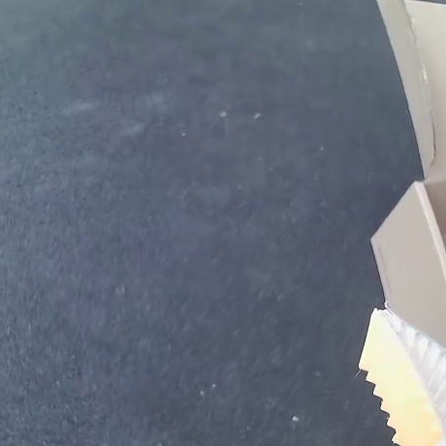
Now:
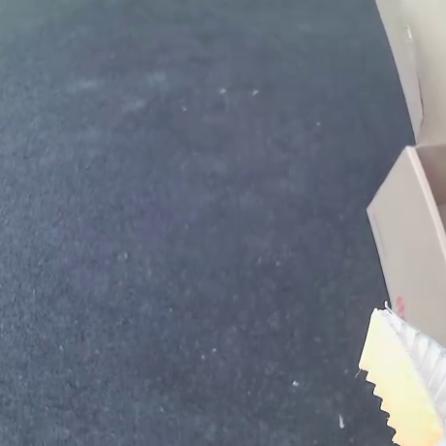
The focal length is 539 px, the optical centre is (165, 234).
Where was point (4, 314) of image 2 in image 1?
[0, 348]
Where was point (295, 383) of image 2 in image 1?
[295, 418]
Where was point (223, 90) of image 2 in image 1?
[224, 113]
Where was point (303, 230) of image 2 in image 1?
[306, 261]
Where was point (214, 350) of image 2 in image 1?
[214, 386]
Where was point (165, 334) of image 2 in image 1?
[164, 370]
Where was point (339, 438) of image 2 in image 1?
out of view
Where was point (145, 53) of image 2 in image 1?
[143, 73]
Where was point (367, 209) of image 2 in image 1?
[372, 240]
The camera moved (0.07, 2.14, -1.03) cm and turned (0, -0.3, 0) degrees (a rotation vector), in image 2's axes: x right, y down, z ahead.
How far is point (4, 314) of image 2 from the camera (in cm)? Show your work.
In image 1: (0, 348)
Lens distortion: too large to triangulate
Depth ~ 33.7 cm
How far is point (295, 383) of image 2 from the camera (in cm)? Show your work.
In image 1: (295, 418)
Lens distortion: too large to triangulate
Depth ~ 31.8 cm
